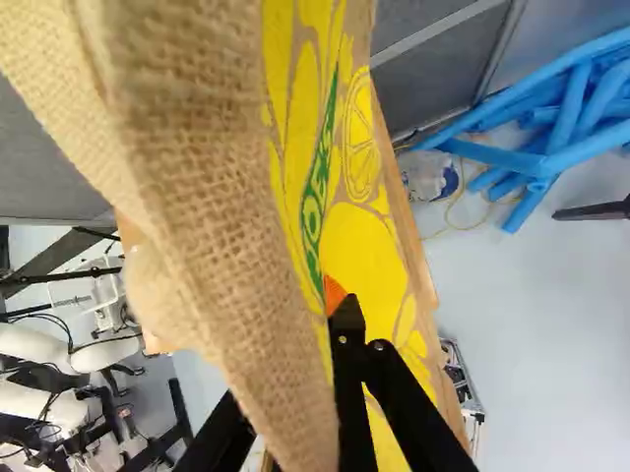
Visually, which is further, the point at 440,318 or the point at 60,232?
the point at 60,232

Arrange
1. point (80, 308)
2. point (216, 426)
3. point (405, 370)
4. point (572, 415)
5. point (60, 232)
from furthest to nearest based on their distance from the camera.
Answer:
point (60, 232) > point (80, 308) > point (572, 415) > point (405, 370) > point (216, 426)

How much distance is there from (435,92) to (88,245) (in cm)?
311.2

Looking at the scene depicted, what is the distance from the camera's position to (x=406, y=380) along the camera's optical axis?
10.6 centimetres

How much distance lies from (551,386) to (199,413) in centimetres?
230.0

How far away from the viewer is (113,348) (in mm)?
971

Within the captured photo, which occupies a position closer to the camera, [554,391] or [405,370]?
[405,370]

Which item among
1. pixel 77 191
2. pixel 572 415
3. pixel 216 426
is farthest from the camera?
pixel 572 415

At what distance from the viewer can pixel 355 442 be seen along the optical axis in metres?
0.083

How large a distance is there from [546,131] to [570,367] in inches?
41.02

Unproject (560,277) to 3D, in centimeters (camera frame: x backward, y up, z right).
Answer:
(-102.6, -14.2, 105.4)

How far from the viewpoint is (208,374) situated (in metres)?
1.788

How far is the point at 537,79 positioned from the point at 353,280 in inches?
45.88

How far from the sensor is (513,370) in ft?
3.637

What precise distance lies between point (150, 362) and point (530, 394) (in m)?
2.702

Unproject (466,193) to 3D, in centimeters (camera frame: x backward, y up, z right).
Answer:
(-113.5, 25.5, 68.8)

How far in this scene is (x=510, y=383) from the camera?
111.6 cm

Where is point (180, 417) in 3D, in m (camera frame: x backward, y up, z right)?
(-1.896, -1.407, -1.174)

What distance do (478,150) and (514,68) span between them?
0.976ft

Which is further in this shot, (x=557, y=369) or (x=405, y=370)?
(x=557, y=369)

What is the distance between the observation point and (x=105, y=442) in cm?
235.9

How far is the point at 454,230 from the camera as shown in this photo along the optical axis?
45.82 inches

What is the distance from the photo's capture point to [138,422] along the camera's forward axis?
2163mm
